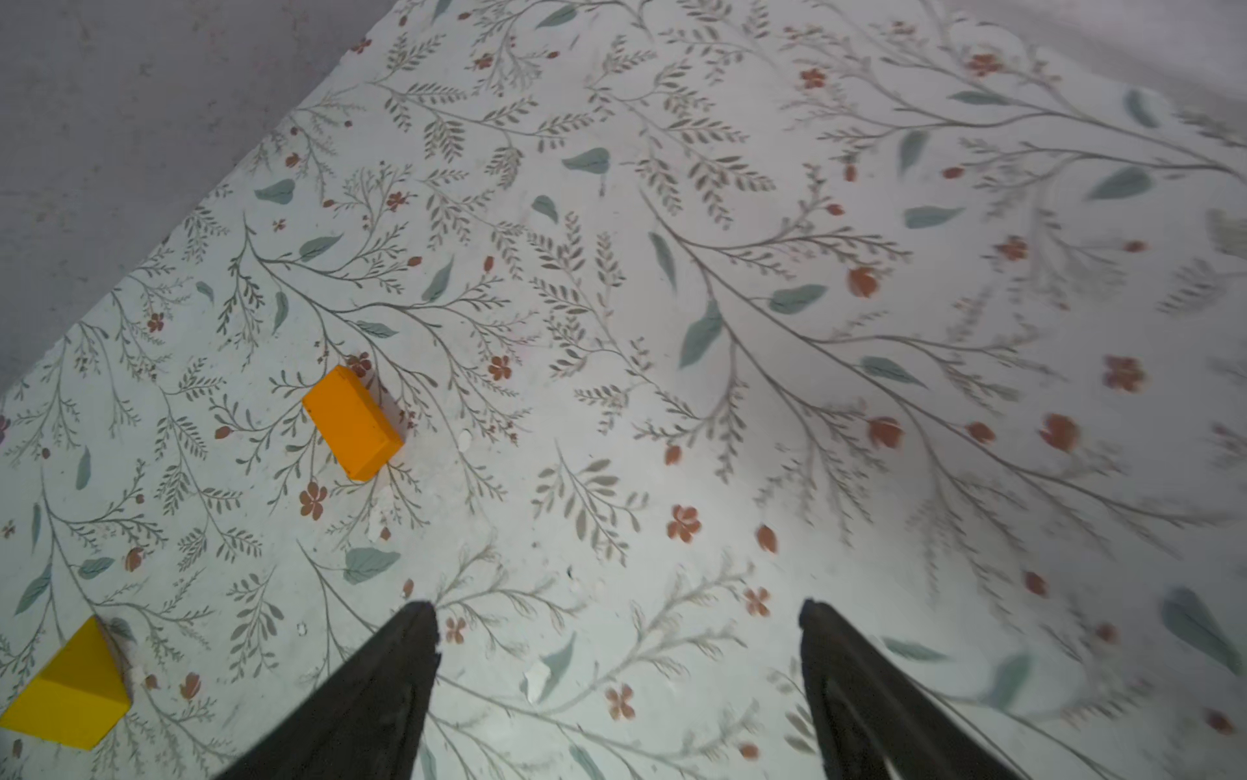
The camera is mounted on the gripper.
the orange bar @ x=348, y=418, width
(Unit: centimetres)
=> I'd put it at 3.2 centimetres.
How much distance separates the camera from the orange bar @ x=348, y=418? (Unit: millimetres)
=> The depth is 240 millimetres.
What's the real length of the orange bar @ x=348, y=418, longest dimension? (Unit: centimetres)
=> Somewhere around 6.0 centimetres.
